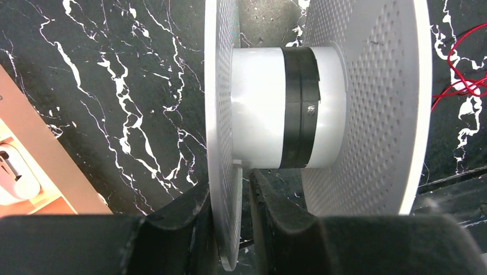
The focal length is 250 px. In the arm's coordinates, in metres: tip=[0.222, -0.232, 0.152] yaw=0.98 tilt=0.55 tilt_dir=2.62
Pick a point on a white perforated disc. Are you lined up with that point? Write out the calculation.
White perforated disc: at (217, 41)
Spot straight below the gripper: (235, 169)
Error right in the picture ≈ -0.003 m
Error up in the picture ≈ 0.069 m
Picture right, in the arm's axes = (cos(yaw), sin(yaw)) = (cos(0.98), sin(0.98)) = (0.557, 0.830)
Picture up, in the arm's axes = (-sin(yaw), cos(yaw)) = (-0.830, 0.557)
Move = error right * picture right + error up * picture up = -0.003 * (0.557, 0.830) + 0.069 * (-0.830, 0.557) = (-0.059, 0.036) m
New position = tip + move = (0.222, -0.232) + (-0.059, 0.036) = (0.163, -0.196) m
Length of the move = sqrt((-0.059)^2 + 0.036^2) = 0.069 m
Lined up (within 0.02 m)? 0.069 >= 0.02, so no
